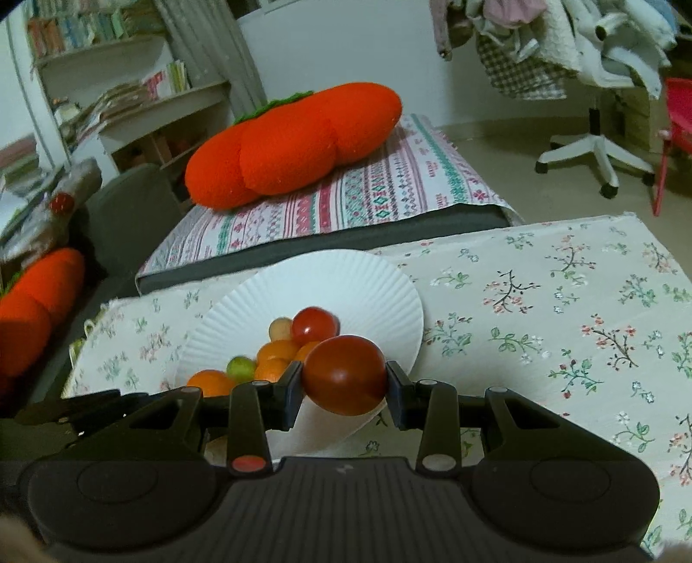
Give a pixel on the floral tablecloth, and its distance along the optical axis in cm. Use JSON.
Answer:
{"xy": [562, 303], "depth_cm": 23.4}

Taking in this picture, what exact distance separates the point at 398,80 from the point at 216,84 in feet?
3.19

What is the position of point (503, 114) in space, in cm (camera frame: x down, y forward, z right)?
(-99.3, 141.9, 88.2)

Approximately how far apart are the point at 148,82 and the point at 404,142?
1.80 m

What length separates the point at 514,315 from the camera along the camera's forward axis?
0.24 meters

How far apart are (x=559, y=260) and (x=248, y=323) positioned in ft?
1.04

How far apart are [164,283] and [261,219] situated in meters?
0.18

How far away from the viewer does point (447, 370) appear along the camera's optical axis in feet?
0.75

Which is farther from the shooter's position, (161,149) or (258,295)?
(161,149)

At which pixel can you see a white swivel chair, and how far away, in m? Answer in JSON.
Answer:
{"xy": [597, 152], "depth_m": 0.855}

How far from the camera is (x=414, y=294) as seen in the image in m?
0.23

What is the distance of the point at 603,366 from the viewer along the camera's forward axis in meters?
0.18

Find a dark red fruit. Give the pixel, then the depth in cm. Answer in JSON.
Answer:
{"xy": [344, 375], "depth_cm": 11.9}

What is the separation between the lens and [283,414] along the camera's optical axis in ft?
0.31

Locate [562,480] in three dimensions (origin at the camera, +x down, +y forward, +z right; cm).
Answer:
(3.5, 4.3, 4.2)

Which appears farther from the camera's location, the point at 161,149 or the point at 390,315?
the point at 161,149

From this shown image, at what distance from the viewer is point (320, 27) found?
129.4 cm

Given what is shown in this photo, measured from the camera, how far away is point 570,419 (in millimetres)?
163

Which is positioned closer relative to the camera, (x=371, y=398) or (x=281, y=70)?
(x=371, y=398)

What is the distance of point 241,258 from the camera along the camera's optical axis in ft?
1.34
